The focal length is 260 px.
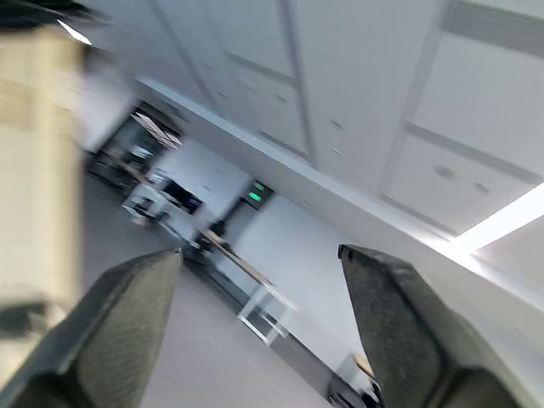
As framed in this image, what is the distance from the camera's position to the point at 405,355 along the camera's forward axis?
0.06 m

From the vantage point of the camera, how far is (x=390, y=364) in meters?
0.07

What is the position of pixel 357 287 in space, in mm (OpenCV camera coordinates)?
(30, 22, 87)

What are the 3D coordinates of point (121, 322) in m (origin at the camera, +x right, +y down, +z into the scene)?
(-0.036, 0.024, 0.063)

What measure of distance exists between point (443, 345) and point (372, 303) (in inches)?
0.91

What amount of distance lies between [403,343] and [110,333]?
6.9 cm

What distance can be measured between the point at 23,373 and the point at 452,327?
0.09m

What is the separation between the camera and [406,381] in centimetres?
6.2

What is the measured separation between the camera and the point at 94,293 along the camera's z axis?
0.06 meters

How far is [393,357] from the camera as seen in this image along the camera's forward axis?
0.220ft

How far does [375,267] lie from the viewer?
0.08 m

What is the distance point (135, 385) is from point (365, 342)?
0.07 metres

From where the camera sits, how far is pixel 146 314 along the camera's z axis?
0.242 ft

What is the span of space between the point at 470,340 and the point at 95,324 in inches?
3.18

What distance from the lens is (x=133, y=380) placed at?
0.07 metres

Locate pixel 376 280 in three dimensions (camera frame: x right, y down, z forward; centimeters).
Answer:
(3.1, 1.6, 7.4)

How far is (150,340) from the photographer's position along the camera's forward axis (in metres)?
0.08

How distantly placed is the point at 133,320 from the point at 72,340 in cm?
1.7
